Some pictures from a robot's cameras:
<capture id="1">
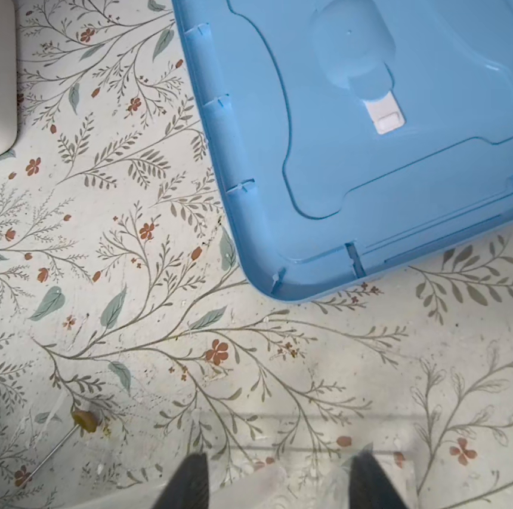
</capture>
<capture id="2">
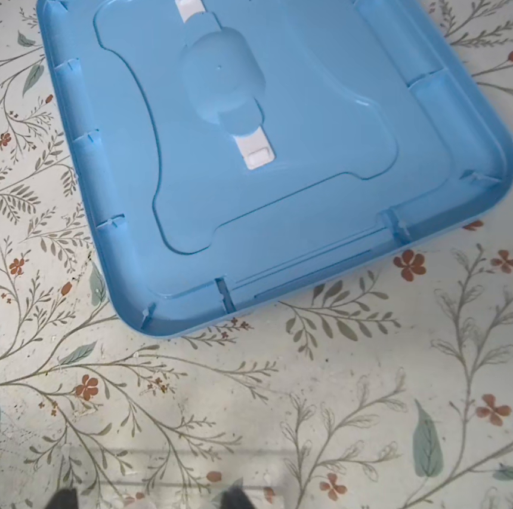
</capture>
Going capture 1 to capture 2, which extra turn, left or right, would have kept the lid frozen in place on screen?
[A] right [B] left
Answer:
[B] left
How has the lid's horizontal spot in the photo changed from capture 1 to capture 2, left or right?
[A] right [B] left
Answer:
[B] left
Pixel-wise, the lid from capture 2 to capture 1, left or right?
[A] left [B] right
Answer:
[B] right
